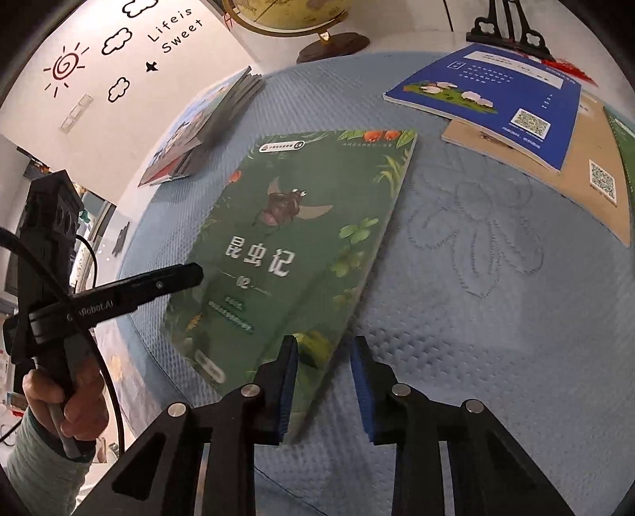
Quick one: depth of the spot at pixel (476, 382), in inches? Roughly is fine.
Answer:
roughly 4 in
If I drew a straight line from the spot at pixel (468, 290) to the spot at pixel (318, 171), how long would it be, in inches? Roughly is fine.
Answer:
roughly 5 in
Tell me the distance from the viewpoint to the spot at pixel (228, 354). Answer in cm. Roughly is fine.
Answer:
roughly 16 cm
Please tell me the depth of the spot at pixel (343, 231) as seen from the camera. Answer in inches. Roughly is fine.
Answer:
roughly 6 in
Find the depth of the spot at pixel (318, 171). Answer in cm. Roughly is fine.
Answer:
roughly 17 cm
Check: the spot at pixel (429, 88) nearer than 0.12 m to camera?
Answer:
no
